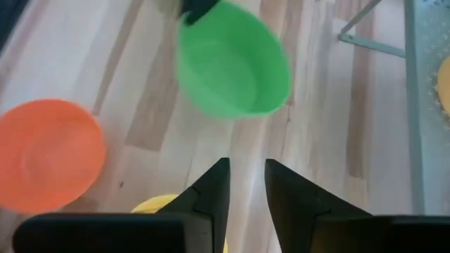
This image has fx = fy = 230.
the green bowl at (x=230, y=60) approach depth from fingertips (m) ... 0.197
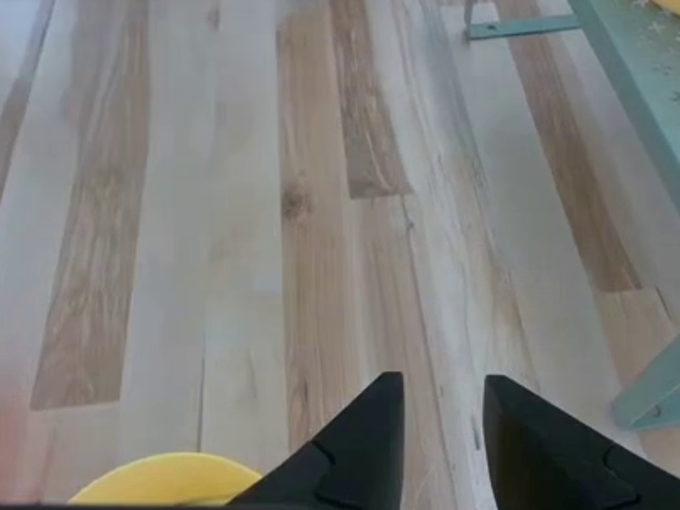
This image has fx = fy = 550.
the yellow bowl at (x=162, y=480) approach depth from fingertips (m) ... 0.094
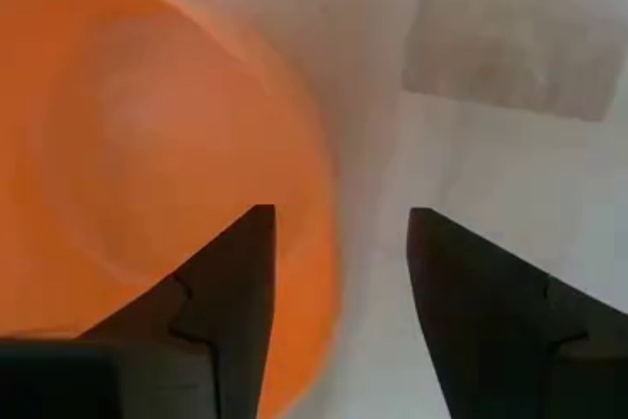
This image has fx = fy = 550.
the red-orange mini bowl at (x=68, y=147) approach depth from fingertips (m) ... 0.060
